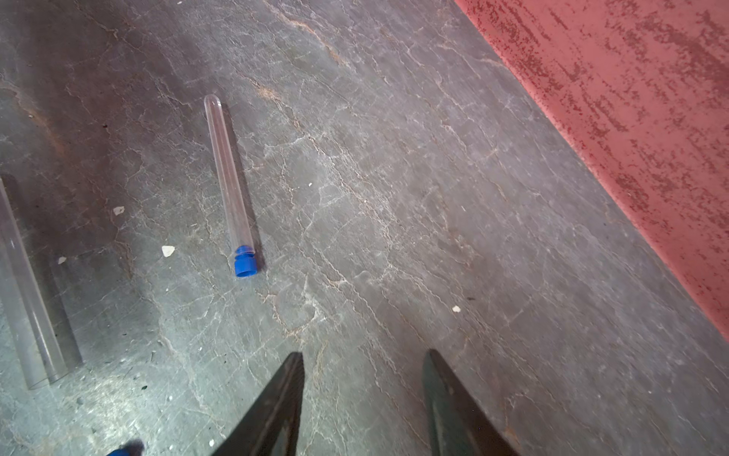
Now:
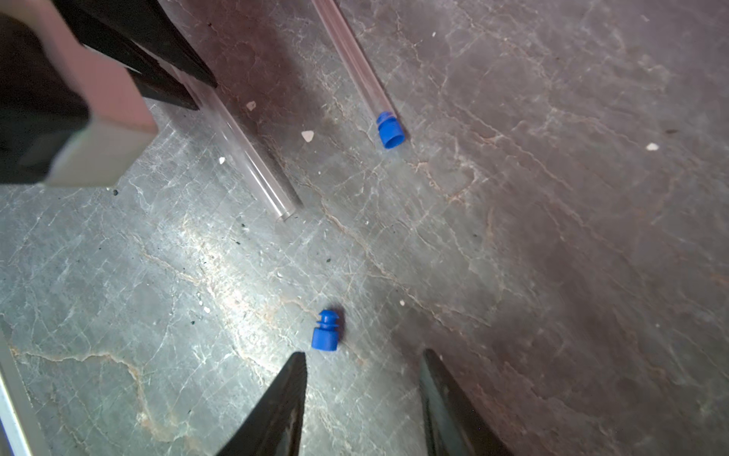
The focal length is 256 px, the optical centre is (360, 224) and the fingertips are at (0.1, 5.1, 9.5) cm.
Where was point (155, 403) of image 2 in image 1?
out of view
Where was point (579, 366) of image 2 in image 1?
out of view
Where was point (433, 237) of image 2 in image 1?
[262, 371]
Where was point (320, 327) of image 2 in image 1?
out of view
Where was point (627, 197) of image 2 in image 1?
[433, 350]
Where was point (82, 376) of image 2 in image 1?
out of view
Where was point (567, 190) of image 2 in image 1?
[388, 338]
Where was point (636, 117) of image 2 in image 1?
[448, 282]
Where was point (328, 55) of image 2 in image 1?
[213, 180]
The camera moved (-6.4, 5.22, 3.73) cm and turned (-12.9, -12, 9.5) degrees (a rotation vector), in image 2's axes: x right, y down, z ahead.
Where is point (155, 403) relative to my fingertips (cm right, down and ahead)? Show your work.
Match in image 1: out of view, so can't triangulate
Estimated depth ≈ 15.8 cm
Right of the camera ≈ -12.7 cm
Down from the camera ≈ 10.3 cm
Offset = (right, down, depth) - fingertips = (-12.7, 10.3, 15.8) - (0.1, 5.1, 9.5) = (-12.8, 5.2, 6.3) cm
Between the fingers? no
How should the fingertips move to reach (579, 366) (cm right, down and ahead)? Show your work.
Match in image 1: out of view, so can't triangulate
Estimated depth ≈ 15.7 cm
Right of the camera ≈ 13.5 cm
Down from the camera ≈ 8.2 cm
Offset = (right, down, depth) - fingertips = (13.5, 8.2, 15.7) - (0.1, 5.1, 9.5) = (13.4, 3.1, 6.2) cm
Between the fingers? no
